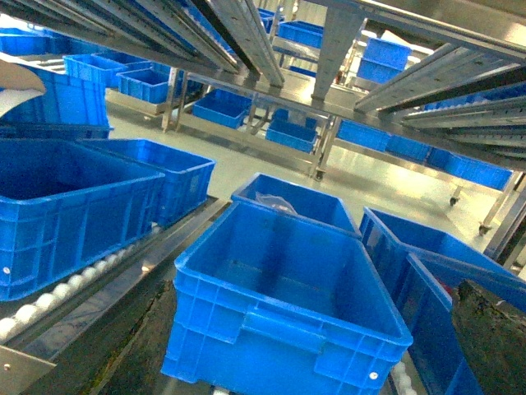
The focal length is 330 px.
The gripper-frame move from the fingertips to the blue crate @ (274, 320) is 0.3 inches to the left, 9.6 inches down and 7.4 inches forward.
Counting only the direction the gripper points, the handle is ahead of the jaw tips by 7.3 inches.
